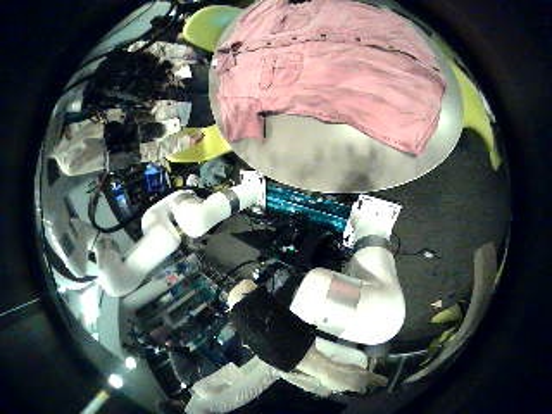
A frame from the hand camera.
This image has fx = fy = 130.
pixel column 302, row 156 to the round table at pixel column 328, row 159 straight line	2.7 in
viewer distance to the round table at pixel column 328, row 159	11.4 in
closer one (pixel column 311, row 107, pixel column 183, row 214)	pixel column 311, row 107
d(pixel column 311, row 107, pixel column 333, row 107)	2.2 in
